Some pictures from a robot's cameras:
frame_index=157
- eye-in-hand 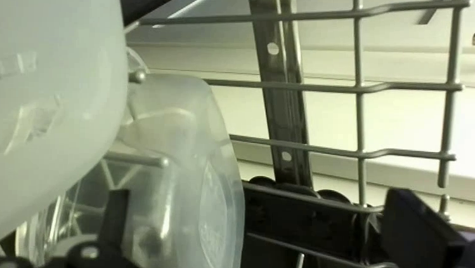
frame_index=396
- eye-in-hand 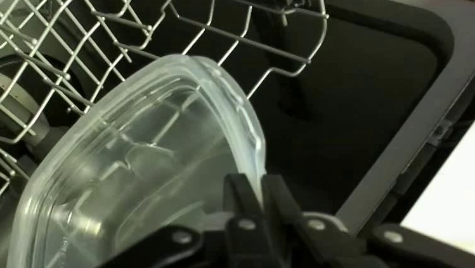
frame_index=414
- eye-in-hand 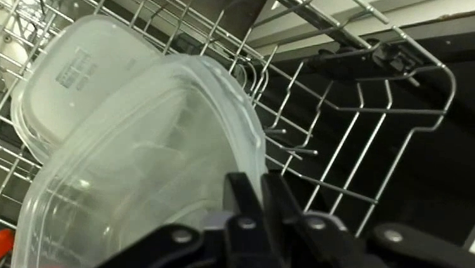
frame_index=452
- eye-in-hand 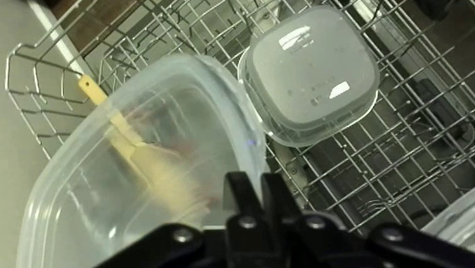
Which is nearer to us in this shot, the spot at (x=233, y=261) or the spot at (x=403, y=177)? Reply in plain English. The spot at (x=233, y=261), by the look of it.
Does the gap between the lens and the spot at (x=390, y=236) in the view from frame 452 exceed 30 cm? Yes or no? no
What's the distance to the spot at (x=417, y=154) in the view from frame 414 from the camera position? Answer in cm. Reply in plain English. The camera is 48.1 cm from the spot at (x=417, y=154) in the view from frame 414.
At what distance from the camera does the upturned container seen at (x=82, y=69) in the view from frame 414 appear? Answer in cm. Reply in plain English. Around 44.0 cm.
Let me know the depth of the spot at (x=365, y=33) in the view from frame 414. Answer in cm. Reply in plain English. I'd estimate 56.0 cm.
